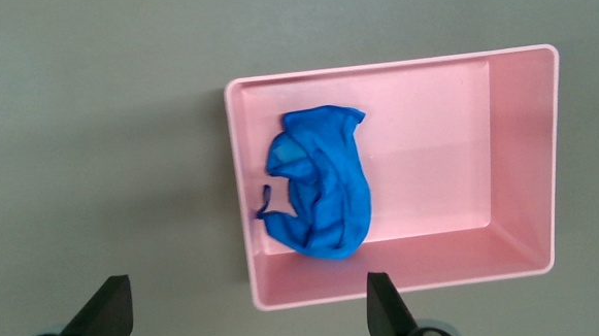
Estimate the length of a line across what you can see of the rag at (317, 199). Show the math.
Actual size ≈ 18.4 cm
Opposite edges: (308, 255), (333, 105)
Size in the image = √((333 − 308)² + (255 − 105)²) = 152 px
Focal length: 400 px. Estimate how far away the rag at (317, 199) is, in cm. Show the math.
Depth = focal length × actual size / size in the image = 400 × 18.4 / 152 = 48.4 cm
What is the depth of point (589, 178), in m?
0.514
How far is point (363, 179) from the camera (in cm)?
47.0
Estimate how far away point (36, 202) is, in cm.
48.8
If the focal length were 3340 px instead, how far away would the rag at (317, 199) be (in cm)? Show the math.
Depth = focal length × actual size / size in the image = 3340 × 18.4 / 152 = 404.3 cm
